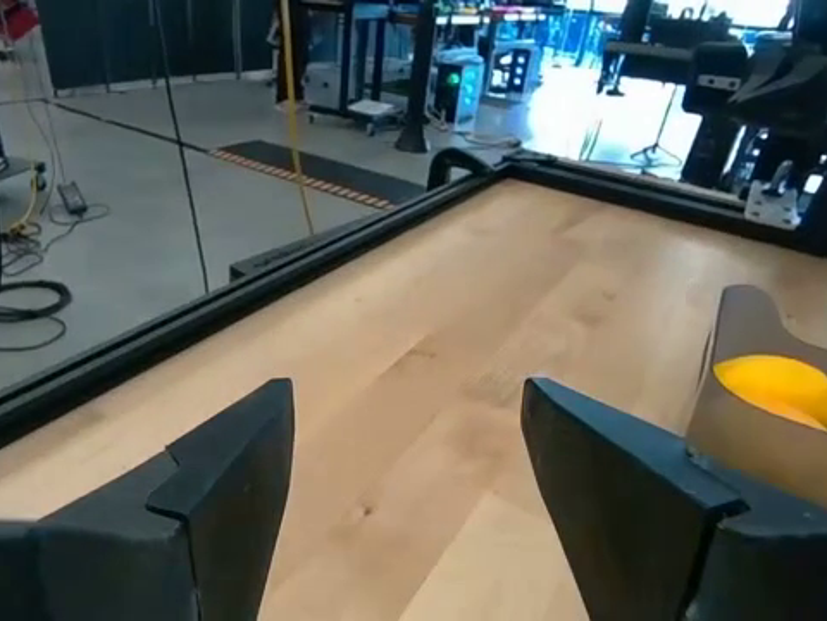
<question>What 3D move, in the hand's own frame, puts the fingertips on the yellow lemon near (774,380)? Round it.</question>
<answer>Move the gripper 20 centimeters to the right, 7 centimeters down and 16 centimeters forward.</answer>
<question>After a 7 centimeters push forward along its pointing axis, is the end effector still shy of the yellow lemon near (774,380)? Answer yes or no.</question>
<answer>Yes</answer>
